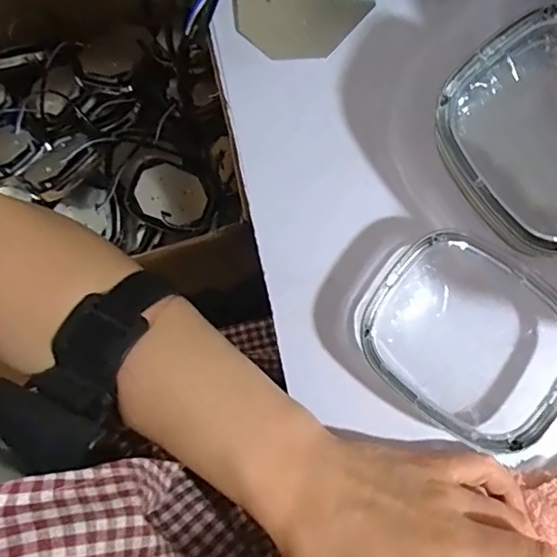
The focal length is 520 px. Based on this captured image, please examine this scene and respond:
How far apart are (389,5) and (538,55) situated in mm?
115

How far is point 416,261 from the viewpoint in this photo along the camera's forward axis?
0.292 meters

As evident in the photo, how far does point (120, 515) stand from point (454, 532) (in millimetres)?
149

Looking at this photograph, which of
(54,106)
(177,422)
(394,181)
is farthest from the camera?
(54,106)

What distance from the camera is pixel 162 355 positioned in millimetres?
266

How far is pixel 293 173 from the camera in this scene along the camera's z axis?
34.8cm

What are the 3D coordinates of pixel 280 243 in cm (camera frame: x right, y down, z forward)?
(0.3, -2.4, 33.7)

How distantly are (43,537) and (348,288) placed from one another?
0.191 meters

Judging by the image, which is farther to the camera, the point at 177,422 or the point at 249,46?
the point at 249,46

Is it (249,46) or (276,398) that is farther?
(249,46)

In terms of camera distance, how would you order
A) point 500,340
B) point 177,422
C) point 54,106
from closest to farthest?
1. point 177,422
2. point 500,340
3. point 54,106

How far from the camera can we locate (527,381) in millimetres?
294

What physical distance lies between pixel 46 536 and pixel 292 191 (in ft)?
0.748

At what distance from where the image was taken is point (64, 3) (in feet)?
2.706

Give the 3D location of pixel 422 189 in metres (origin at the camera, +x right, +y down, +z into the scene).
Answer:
(0.096, -0.059, 0.328)

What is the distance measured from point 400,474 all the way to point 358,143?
206mm

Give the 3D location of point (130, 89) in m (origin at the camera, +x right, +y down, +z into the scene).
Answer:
(-0.224, -0.295, 0.818)

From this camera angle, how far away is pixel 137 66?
82.2 cm

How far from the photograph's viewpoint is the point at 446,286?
0.985 feet

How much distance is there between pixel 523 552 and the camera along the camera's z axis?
232 mm

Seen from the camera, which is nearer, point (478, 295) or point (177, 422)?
point (177, 422)

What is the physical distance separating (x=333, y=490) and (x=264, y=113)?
0.761 feet

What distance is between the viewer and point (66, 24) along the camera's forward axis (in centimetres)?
86.1
